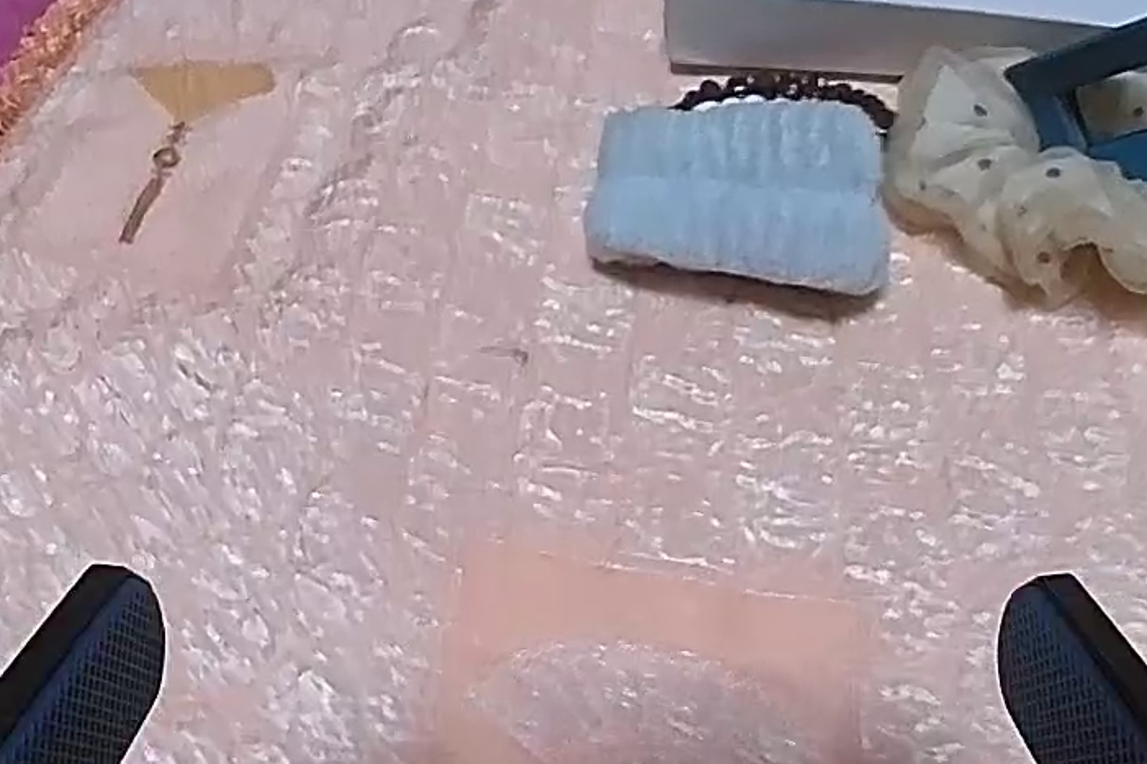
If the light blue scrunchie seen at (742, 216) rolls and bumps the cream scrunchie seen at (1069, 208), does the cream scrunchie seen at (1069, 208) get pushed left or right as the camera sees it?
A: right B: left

A: right

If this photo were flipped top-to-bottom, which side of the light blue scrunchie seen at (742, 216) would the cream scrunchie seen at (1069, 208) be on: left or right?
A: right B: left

A: right

